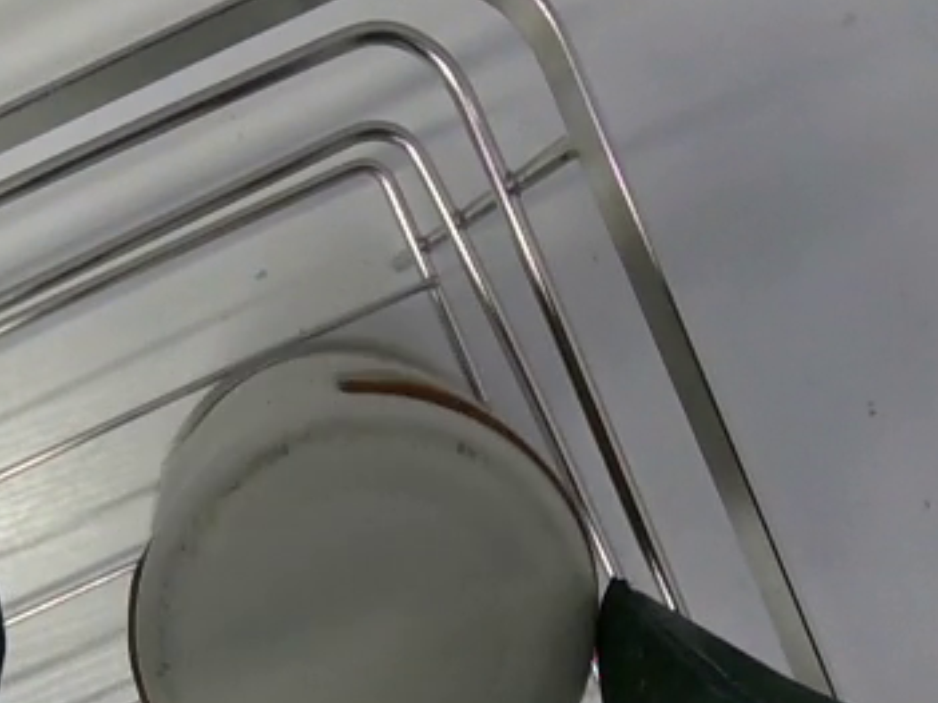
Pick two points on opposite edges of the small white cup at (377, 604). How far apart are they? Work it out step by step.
Real size ≈ 6.2 cm
Endpoints: (152, 541), (590, 665)
Apparent size = √((590 − 152)² + (665 − 541)²) = 455 px
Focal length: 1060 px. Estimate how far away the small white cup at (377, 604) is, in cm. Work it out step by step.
Distance = focal length × real size / apparent size = 1060 × 6.2 / 455 = 14.4 cm
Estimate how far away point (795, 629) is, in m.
0.258
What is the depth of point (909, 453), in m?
0.252
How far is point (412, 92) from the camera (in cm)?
23.7
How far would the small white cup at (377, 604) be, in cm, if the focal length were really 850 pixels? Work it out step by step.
Distance = focal length × real size / apparent size = 850 × 6.2 / 455 = 11.6 cm
